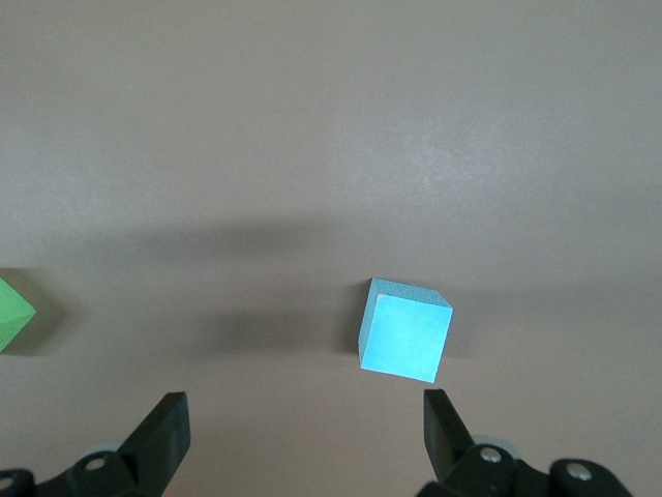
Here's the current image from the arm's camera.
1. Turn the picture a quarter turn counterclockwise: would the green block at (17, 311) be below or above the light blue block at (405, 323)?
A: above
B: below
B
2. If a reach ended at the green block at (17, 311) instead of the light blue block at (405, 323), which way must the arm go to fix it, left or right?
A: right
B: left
A
